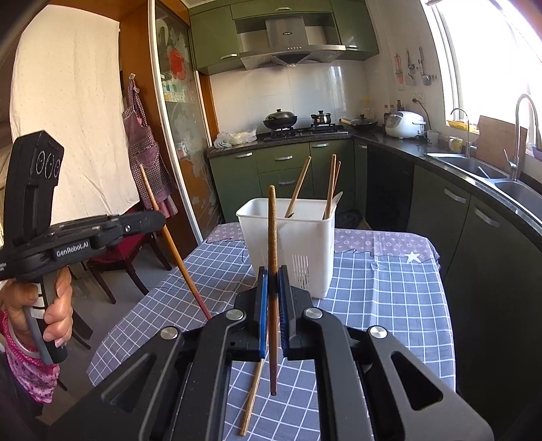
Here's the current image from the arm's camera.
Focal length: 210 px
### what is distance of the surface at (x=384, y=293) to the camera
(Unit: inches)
12.4 inches.

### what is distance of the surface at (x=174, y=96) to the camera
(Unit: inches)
45.8 inches.

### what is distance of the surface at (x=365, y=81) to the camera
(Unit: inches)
68.8 inches.

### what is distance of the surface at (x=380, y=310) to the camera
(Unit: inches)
11.3 inches.

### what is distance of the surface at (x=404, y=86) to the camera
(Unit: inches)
48.9 inches.

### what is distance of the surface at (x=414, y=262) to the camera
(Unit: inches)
14.0 inches.

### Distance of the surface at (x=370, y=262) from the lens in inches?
15.2 inches.

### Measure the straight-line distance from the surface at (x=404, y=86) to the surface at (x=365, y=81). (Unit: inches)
25.4 inches.

